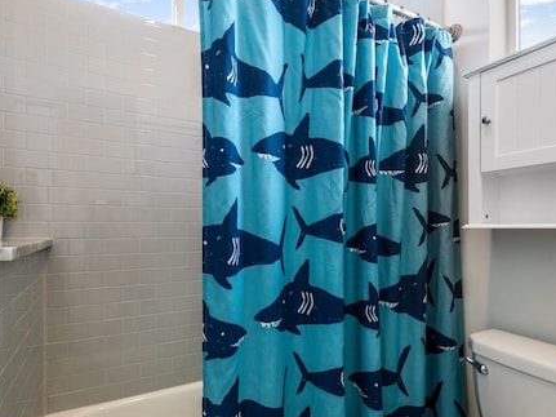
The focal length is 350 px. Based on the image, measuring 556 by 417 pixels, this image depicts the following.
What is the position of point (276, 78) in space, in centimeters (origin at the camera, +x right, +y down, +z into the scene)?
(-1, -35, 98)

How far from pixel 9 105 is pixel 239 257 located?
4.25 feet

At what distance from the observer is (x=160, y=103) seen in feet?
5.78

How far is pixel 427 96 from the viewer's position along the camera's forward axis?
1353 mm

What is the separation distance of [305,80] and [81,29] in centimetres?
120

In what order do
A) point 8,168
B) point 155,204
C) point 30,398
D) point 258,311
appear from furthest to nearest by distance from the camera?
point 155,204 → point 8,168 → point 30,398 → point 258,311

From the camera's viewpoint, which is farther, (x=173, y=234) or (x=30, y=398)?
(x=173, y=234)

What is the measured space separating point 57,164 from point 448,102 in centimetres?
164

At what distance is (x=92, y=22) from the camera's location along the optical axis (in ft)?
5.31

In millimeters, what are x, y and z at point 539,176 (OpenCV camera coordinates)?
(836, -99, 1156)

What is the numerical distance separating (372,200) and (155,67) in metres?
1.31

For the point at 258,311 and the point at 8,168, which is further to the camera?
the point at 8,168

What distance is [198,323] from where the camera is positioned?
182cm

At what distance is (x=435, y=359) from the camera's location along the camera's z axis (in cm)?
129

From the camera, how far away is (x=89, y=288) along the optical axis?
5.12ft

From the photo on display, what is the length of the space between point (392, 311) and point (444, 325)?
0.25 metres

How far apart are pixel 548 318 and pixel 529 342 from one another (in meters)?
0.11

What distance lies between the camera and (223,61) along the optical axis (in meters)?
0.90

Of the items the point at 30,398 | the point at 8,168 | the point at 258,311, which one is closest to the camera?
the point at 258,311

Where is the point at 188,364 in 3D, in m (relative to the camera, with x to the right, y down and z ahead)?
(-0.48, 0.84, 1.79)

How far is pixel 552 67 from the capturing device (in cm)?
104

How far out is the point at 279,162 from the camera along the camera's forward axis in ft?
3.19

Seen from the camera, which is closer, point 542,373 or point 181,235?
point 542,373
